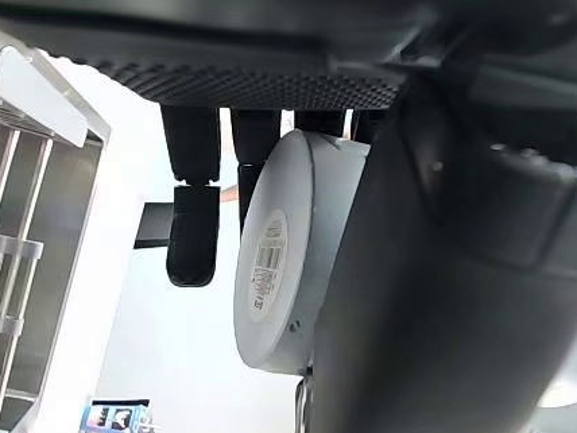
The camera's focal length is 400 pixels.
Operator: So how far away from us is pixel column 298, row 332 in this picture in cm? Number only.
Robot: 9.4
Operator: How far off is pixel column 157, row 95 from whoever took this picture in cm? Number only.
Robot: 8.8
Operator: Would you say pixel column 69, row 193 or pixel column 429, row 424 is farther from the camera?
Robot: pixel column 69, row 193
